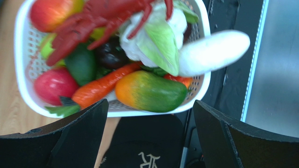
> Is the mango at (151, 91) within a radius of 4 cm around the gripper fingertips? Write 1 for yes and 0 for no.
0
